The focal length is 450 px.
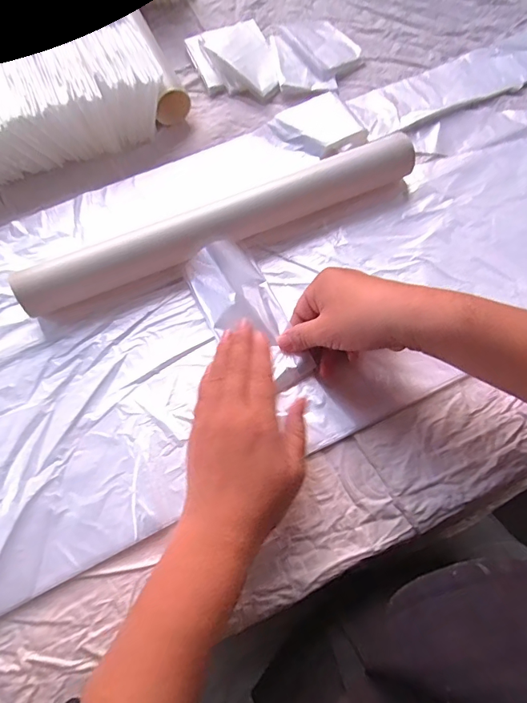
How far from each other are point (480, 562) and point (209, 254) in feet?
0.95

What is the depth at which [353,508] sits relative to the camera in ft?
1.07

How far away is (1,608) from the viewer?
0.967 ft

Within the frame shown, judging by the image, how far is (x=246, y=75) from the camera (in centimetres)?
46.4

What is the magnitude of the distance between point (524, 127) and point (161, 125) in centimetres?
37.1

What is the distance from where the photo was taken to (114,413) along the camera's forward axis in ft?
1.14

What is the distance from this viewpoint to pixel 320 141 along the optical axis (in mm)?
442

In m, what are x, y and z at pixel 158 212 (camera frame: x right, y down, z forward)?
(-0.097, -0.129, 0.415)

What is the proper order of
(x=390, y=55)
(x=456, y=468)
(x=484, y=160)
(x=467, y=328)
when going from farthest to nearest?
(x=390, y=55)
(x=484, y=160)
(x=456, y=468)
(x=467, y=328)

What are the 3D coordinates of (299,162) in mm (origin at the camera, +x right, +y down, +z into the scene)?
(35, -184, 435)

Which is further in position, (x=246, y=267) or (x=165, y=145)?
(x=165, y=145)

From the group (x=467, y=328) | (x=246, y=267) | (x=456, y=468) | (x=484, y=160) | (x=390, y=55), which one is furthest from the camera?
(x=390, y=55)

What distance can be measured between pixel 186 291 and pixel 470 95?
14.59 inches

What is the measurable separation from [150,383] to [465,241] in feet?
1.00

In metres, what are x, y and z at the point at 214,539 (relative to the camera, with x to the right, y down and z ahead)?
(-0.029, 0.110, 0.260)

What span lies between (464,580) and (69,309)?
337 mm

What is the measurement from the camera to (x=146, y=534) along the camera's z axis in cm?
31.4

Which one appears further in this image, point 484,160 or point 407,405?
point 484,160

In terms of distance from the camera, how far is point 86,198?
418 mm

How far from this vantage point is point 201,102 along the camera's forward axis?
1.559 ft

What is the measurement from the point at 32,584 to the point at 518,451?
1.197 feet

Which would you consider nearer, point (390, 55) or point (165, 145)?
point (165, 145)

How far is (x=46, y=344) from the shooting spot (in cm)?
36.7
